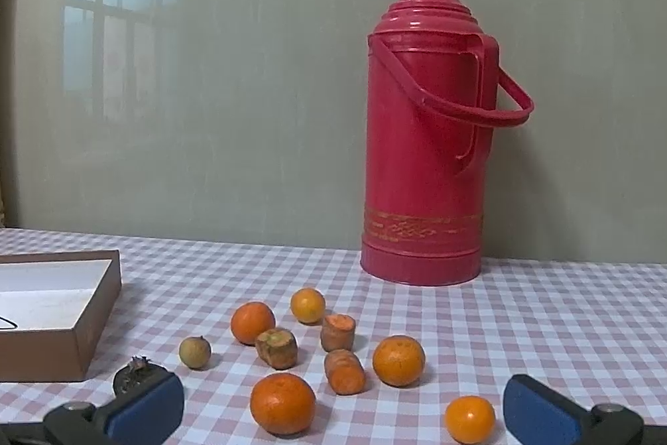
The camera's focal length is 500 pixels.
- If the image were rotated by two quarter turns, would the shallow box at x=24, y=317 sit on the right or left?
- Right.
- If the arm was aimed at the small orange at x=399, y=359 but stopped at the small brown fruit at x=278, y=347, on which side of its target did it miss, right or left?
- Left.
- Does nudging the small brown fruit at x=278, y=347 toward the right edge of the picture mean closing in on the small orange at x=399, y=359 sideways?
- Yes.
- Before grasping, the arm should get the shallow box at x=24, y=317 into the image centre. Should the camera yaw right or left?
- Left.
